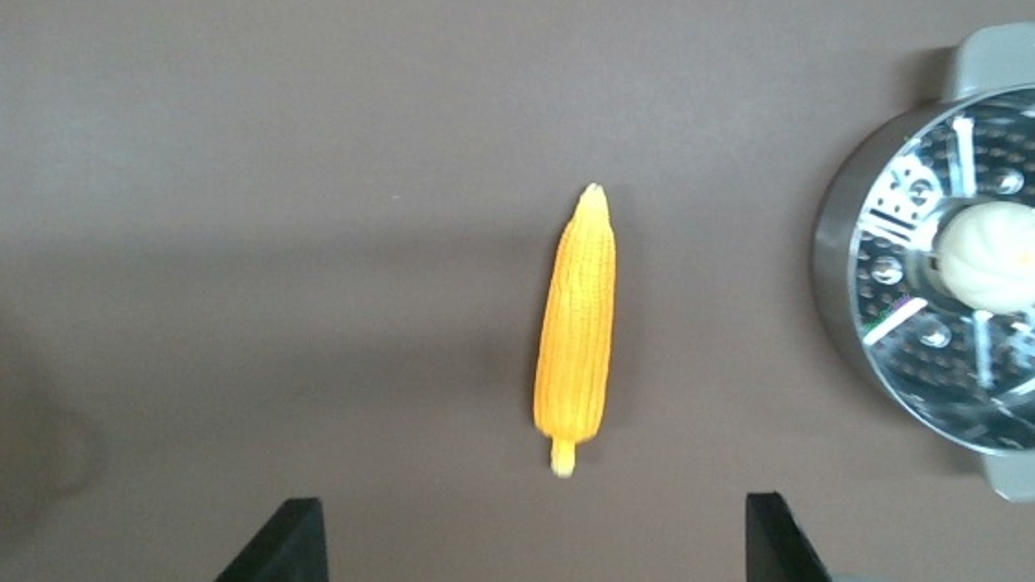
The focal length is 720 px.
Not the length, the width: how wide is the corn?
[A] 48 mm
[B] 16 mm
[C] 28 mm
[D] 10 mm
A
